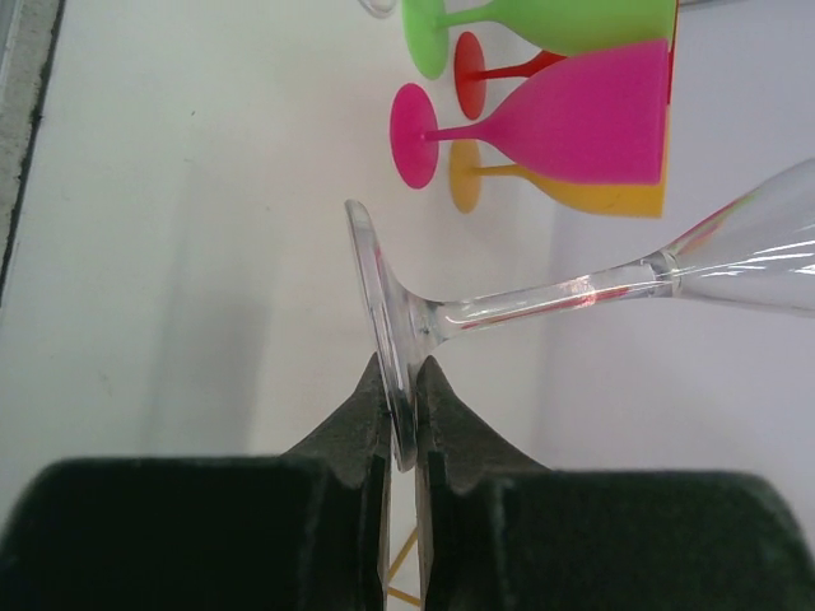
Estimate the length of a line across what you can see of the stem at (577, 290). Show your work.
True size: about 6.5 cm
Edges: (436, 318), (669, 273)
Size in pixels = sqrt((669 - 436)^2 + (318 - 273)^2) = 237 px
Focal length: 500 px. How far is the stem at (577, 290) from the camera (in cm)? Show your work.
Depth = focal length * true size / size in pixels = 500 * 6.5 / 237 = 13.7 cm
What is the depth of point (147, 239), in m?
0.191
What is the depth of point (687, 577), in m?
0.030
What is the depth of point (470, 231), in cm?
48.1
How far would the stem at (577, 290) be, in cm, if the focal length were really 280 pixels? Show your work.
Depth = focal length * true size / size in pixels = 280 * 6.5 / 237 = 7.7 cm
